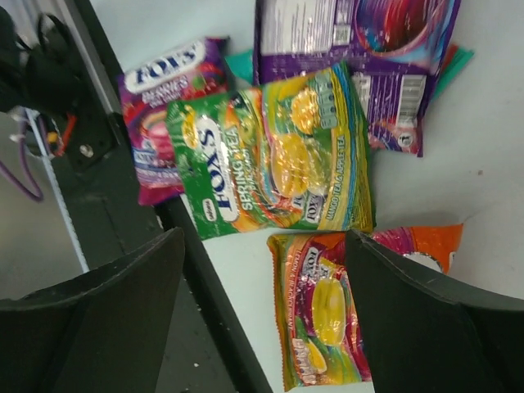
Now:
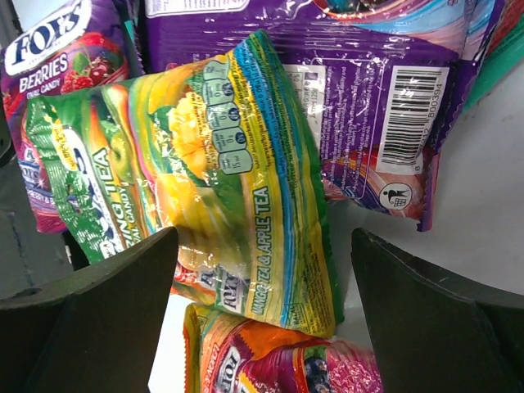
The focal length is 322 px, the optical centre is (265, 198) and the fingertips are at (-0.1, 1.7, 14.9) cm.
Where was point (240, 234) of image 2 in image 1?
[327, 164]
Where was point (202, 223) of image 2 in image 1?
[302, 162]
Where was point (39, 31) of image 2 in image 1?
[156, 63]
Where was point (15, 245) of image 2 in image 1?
[108, 221]
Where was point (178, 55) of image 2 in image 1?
[283, 73]
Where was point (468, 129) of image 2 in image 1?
[434, 110]
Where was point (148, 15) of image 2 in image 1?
[262, 54]
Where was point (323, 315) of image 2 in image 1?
[367, 216]
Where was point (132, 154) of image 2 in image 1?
[258, 126]
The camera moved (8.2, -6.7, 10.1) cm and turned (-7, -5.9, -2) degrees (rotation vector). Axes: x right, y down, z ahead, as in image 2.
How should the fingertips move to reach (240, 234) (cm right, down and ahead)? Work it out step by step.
Match in image 1: (327, 164)
Lens distortion: small
Without the rotation = (327, 164) rotated by (7, 5.9, 2) degrees = (366, 125)
Parallax in x = 366 − 240 = 126 px
Pixels from centre = 366 − 265 = 101 px
Depth = (focal length × move right − pixels from centre × move ahead) ÷ parallax = (322 × 8.2 − 101 × 10.1) ÷ 126 = (2640.4 − 1020.1) ÷ 126 = 1620.3 ÷ 126 = 12.9 cm
Right of the camera = (x − centre x) × depth ÷ focal length = (240 − 265) × 12.9 ÷ 322 = -1.0 cm
Down from the camera = (y − centre y) × depth ÷ focal length = (234 − 198) × 12.9 ÷ 322 = 1.4 cm
Offset = (right, down, depth) − fingertips = (-1.0, 1.4, 12.9) − (-0.1, 1.7, 14.9) = (-0.9, -0.3, -2.0) cm
If I closed now, would that point be between the fingertips? maybe
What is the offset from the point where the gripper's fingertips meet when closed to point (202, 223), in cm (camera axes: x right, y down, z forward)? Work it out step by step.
Match in image 1: (302, 162)
Lens distortion: small
Without the rotation = (302, 162) rotated by (7, 5.9, 2) degrees = (339, 122)
Parallax in x = 339 − 202 = 137 px
Pixels from centre = 339 − 265 = 74 px
Depth = (focal length × move right − pixels from centre × move ahead) ÷ parallax = (322 × 8.2 − 74 × 10.1) ÷ 137 = (2640.4 − 747.4) ÷ 137 = 1893 ÷ 137 = 13.8 cm
Right of the camera = (x − centre x) × depth ÷ focal length = (202 − 265) × 13.8 ÷ 322 = -2.7 cm
Down from the camera = (y − centre y) × depth ÷ focal length = (223 − 198) × 13.8 ÷ 322 = 1.1 cm
Offset = (right, down, depth) − fingertips = (-2.7, 1.1, 13.8) − (-0.1, 1.7, 14.9) = (-2.6, -0.6, -1.1) cm
If I closed now, would that point be between the fingertips? maybe
